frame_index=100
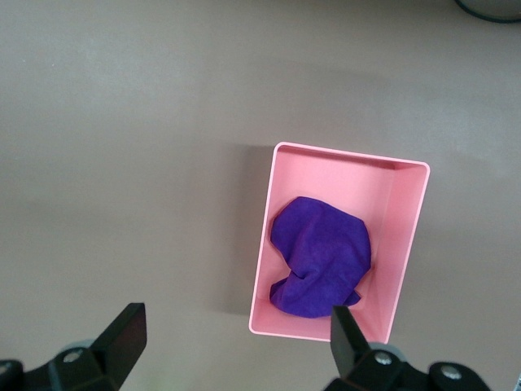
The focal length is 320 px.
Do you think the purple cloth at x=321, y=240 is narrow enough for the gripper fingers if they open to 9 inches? yep
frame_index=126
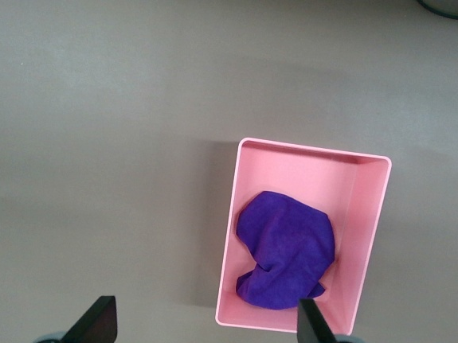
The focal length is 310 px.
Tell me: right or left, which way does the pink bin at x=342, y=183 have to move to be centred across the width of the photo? left
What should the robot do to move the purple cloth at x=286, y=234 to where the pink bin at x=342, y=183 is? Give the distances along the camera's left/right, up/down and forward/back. right 4.3 inches, up 3.7 inches and forward 0.4 inches
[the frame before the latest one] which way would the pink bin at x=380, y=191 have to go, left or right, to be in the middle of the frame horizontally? left
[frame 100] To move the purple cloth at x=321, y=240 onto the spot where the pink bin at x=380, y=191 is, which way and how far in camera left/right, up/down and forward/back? right 4.4 inches, up 3.6 inches and forward 0.4 inches
